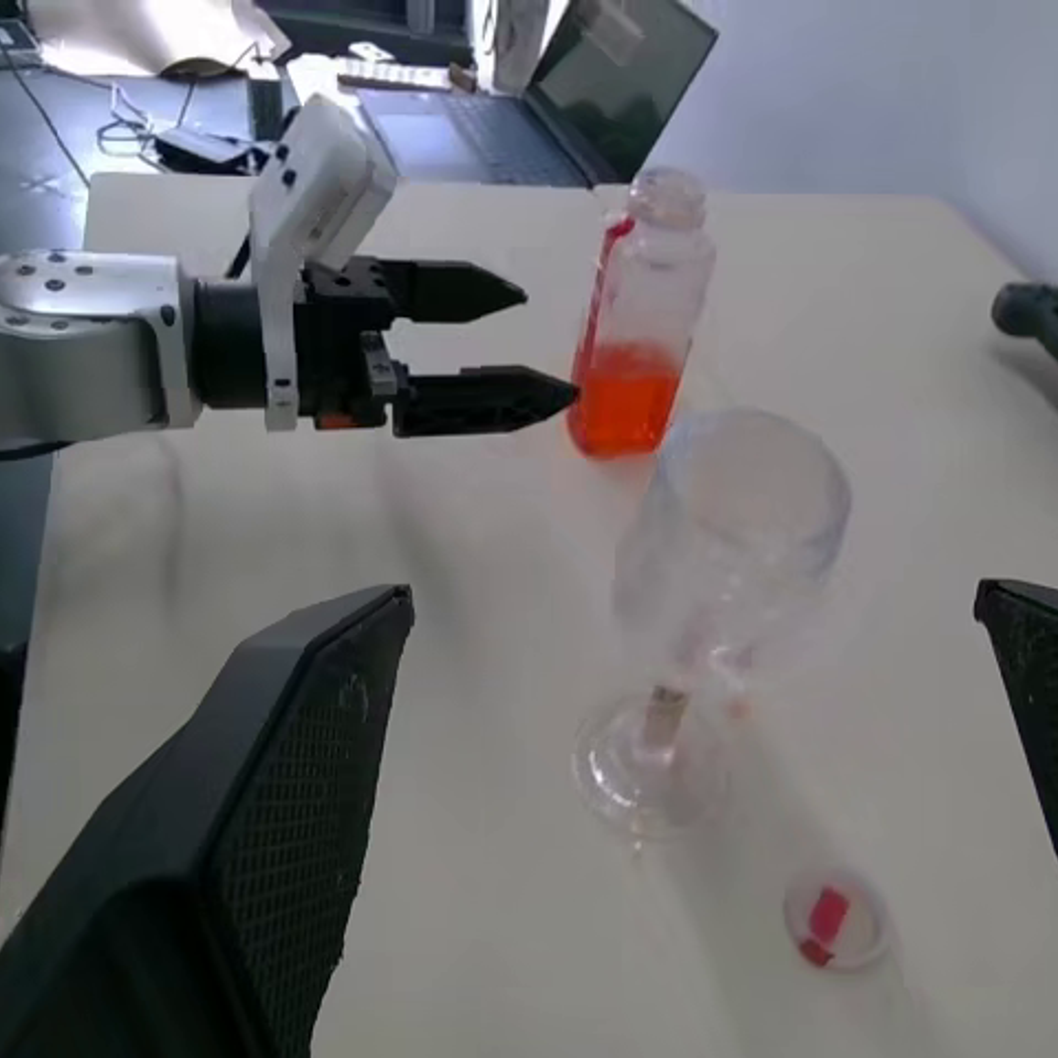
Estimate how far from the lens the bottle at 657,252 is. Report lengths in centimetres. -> Close to 41.6 cm.
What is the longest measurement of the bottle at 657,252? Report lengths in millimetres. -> Somewhere around 161 mm.
